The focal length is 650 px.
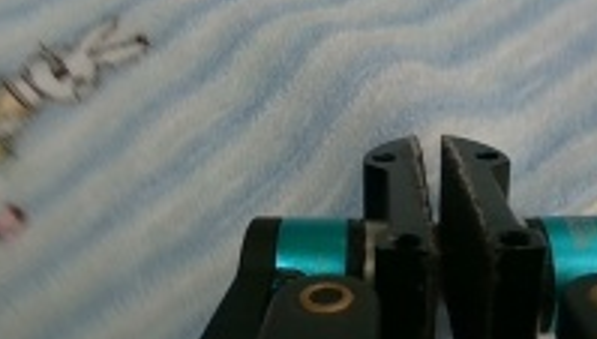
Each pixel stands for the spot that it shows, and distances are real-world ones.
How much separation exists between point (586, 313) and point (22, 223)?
0.431ft

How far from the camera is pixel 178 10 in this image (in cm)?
17.9

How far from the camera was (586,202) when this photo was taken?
0.129 meters

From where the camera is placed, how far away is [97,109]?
16.6 centimetres

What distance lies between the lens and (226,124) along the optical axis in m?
0.158

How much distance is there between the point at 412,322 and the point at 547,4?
0.412ft

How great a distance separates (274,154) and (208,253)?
1.17 inches

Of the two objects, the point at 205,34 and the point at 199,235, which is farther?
the point at 205,34

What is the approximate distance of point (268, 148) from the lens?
0.151 meters

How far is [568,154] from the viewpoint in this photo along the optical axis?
0.471 feet

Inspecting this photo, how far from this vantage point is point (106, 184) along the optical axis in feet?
0.509

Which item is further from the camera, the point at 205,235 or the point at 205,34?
the point at 205,34

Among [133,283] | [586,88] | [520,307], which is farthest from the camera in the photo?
[586,88]

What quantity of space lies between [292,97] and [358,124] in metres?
0.022

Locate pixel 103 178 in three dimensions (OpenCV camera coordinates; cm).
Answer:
(-4.4, 0.2, 15.6)

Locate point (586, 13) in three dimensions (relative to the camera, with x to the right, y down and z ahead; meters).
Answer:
(0.077, -0.042, 0.168)

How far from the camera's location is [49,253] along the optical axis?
15.2 centimetres

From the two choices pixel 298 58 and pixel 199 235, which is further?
pixel 298 58

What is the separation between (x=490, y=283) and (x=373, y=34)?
10.5 cm

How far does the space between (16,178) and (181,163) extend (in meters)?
0.043

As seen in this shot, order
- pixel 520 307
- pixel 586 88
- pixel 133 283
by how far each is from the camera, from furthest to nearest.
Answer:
pixel 586 88 > pixel 133 283 > pixel 520 307

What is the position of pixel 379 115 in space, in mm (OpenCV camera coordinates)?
(18, -12, 145)

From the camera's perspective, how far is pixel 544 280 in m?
0.076
